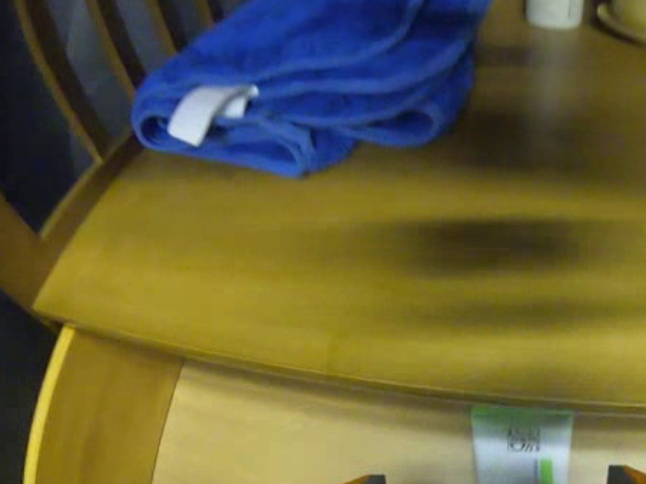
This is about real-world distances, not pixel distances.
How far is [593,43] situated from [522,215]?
20.8 centimetres

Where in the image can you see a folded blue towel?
(330, 60)

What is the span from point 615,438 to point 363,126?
20.5 centimetres

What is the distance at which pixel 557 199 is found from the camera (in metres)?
0.167

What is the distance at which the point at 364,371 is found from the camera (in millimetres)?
141

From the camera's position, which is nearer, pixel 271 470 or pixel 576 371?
pixel 576 371

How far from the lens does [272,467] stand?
0.721 feet

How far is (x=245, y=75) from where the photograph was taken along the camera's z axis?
0.231m

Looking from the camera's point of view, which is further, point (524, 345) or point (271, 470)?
point (271, 470)

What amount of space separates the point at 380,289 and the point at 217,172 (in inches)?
5.46

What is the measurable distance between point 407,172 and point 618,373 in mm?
131

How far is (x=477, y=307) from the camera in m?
0.144

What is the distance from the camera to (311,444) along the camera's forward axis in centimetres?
22.1

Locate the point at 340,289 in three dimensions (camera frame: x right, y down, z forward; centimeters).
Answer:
(0.6, 1.9, 16.8)

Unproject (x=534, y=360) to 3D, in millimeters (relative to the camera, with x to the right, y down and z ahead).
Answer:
(62, 40, 124)

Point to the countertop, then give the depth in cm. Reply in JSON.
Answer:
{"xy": [573, 254], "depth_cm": 14.7}

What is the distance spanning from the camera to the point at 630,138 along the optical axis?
182 mm

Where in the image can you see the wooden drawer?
(244, 454)

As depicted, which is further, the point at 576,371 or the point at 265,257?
the point at 265,257

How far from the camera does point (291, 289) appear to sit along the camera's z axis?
0.176 m
